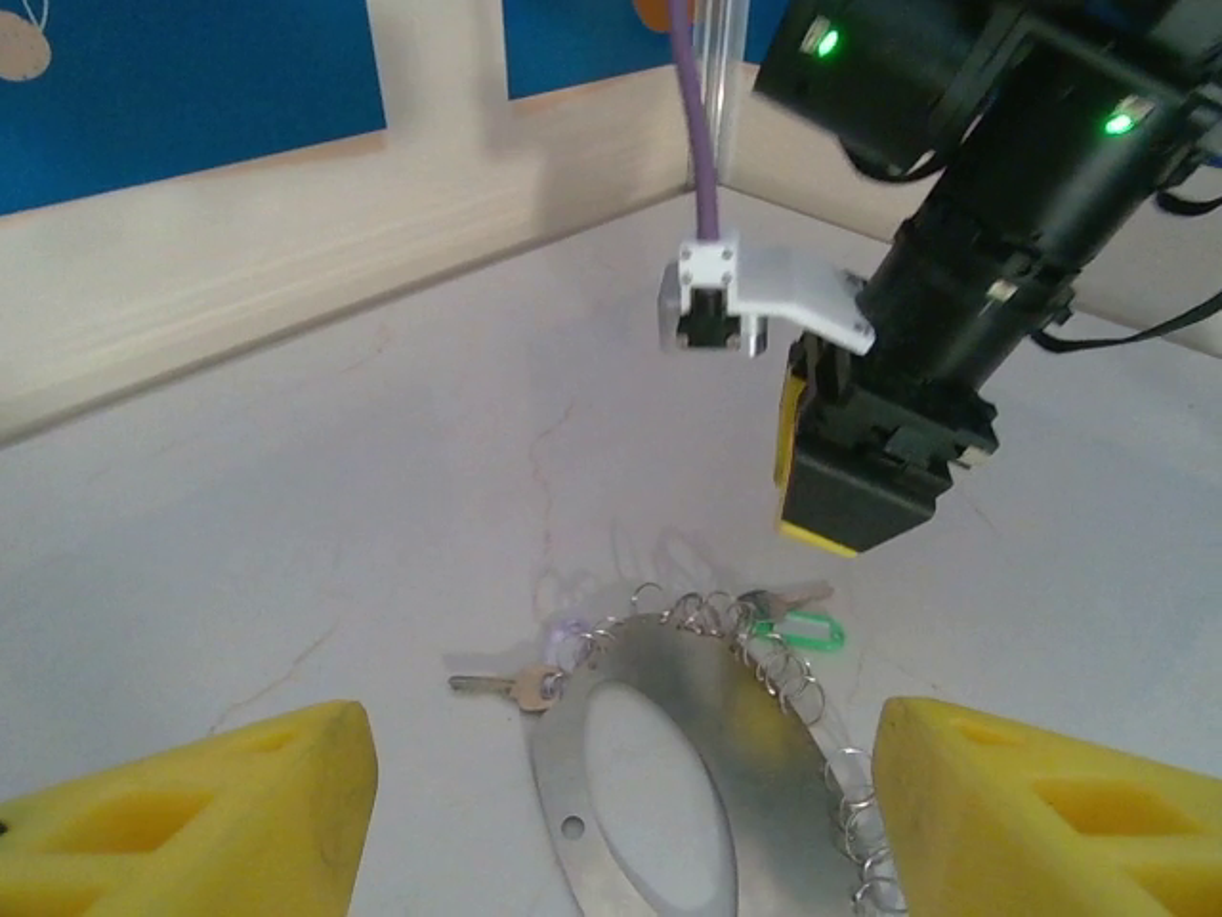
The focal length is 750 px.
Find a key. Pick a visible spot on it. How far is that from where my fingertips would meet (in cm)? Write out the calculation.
Where the fingertips would meet: at (624, 737), depth ≈ 9.4 cm
Key: at (531, 688), depth ≈ 35.4 cm
Forward = object depth − fingertip depth = 35.4 − 9.4 = 26.0 cm
Right of the fingertips ≈ -4.0 cm
Down from the fingertips ≈ 7.4 cm
Total distance = √(forward² + right² + down²) = √(26.0² + (-4.0)² + 7.4²) = 27.3 cm
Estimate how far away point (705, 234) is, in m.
0.262
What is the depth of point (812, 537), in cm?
30.2
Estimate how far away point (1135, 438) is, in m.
0.506
